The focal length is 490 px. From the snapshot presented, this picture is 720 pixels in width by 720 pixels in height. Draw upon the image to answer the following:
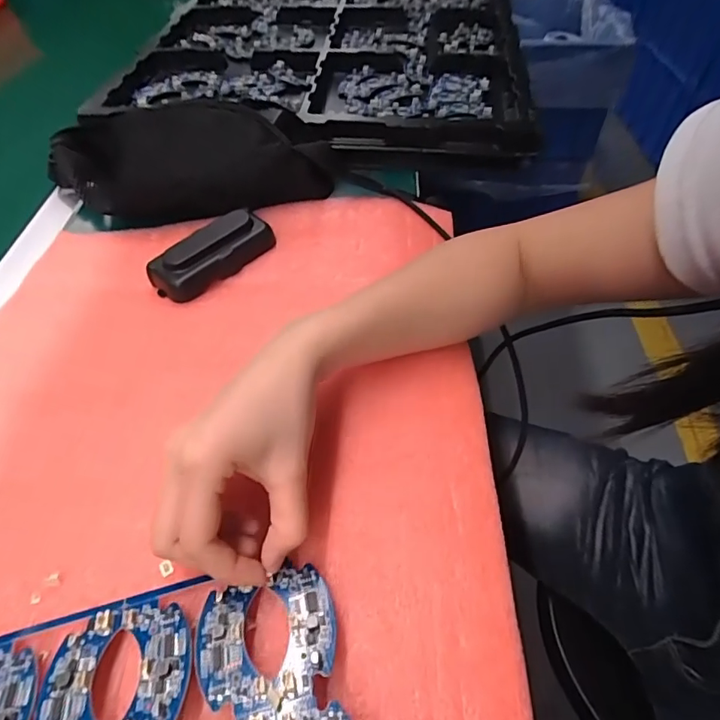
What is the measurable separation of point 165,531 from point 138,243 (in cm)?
30.6

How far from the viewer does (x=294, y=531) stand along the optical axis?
250 millimetres

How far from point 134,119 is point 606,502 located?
0.578m

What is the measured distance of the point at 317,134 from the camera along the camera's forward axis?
0.512 metres

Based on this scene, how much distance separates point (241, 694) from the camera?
22.5cm

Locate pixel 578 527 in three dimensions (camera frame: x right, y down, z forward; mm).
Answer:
(220, 168, 491)

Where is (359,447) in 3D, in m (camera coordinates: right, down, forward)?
(-0.001, 0.056, 0.316)

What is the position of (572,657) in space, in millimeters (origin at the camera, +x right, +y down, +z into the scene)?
(246, 344, 567)

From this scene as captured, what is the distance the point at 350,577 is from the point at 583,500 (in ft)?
1.047

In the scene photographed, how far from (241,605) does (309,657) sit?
0.045m

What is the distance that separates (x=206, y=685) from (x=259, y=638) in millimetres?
34

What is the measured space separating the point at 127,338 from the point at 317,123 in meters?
0.306

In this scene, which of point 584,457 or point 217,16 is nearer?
point 584,457

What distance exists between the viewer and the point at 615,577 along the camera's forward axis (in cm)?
47.0

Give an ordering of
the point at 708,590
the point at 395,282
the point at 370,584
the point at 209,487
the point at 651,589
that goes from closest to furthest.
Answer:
the point at 209,487, the point at 370,584, the point at 395,282, the point at 708,590, the point at 651,589

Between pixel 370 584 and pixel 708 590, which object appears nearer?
pixel 370 584

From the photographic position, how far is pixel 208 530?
0.233m

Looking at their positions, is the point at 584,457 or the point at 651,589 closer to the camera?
the point at 651,589

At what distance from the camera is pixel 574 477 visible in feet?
1.649

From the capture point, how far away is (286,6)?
0.799m

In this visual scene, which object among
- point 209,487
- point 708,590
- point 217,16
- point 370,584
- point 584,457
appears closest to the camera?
point 209,487

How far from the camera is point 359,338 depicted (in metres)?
0.304

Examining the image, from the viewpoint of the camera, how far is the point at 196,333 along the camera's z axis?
15.01 inches
